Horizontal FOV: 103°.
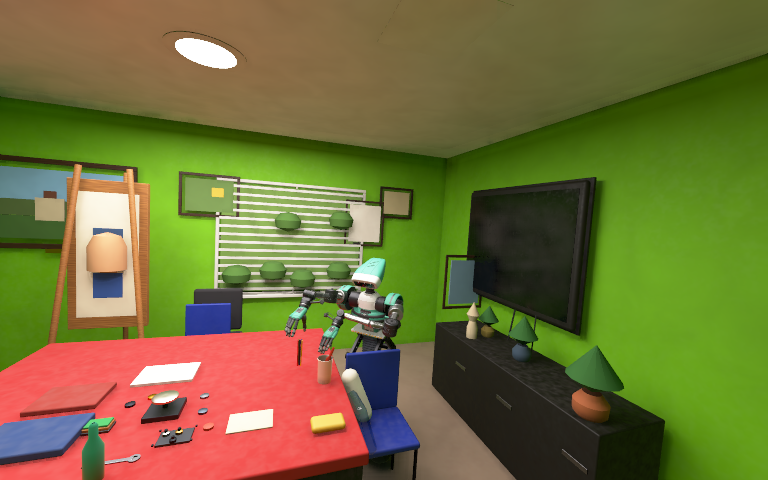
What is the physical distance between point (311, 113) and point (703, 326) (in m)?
3.154

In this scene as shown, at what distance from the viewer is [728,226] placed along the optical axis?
1637 millimetres

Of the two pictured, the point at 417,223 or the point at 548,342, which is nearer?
the point at 548,342

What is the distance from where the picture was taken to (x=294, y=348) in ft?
7.614

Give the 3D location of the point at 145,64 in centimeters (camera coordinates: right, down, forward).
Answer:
(-158.7, -116.8, 205.1)

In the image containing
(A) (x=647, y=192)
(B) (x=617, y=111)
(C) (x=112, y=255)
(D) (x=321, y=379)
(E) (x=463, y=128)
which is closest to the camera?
(D) (x=321, y=379)

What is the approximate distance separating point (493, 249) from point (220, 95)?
9.400 feet

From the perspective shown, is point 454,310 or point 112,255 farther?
point 454,310

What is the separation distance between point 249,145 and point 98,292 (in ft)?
6.624

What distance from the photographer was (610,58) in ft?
5.424

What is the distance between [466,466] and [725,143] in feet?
8.451

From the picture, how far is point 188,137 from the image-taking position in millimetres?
3391

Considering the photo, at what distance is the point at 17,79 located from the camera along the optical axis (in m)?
2.444

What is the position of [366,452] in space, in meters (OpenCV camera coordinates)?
(-0.076, 0.919, 1.333)

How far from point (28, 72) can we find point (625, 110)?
4.348 metres

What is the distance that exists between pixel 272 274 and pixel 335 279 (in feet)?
2.611

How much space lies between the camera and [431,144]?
369.9cm

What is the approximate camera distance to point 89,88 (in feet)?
8.349

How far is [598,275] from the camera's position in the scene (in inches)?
90.08

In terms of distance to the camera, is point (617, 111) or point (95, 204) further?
point (95, 204)

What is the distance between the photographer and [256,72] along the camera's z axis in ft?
6.793

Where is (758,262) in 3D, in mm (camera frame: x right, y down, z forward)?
(1859, 112, 1530)

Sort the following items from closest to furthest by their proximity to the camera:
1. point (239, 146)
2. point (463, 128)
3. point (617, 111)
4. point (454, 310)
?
point (617, 111) < point (463, 128) < point (239, 146) < point (454, 310)
